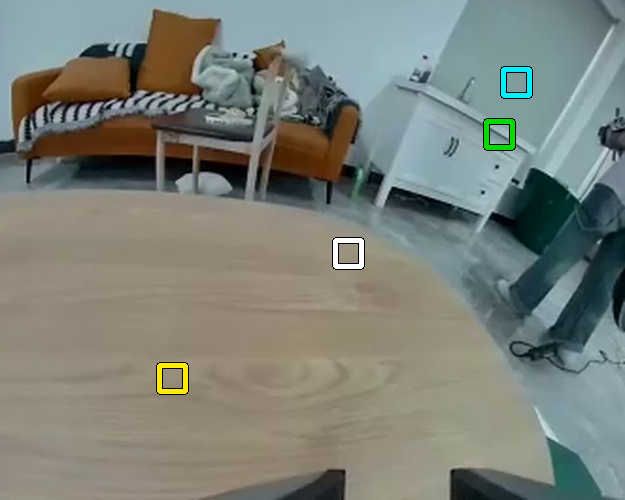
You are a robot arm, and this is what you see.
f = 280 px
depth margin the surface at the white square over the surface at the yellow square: 18.1 cm
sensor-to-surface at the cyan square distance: 195.6 cm
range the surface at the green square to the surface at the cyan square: 81.8 cm
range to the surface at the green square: 168.4 cm
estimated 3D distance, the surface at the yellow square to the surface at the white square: 24.2 cm
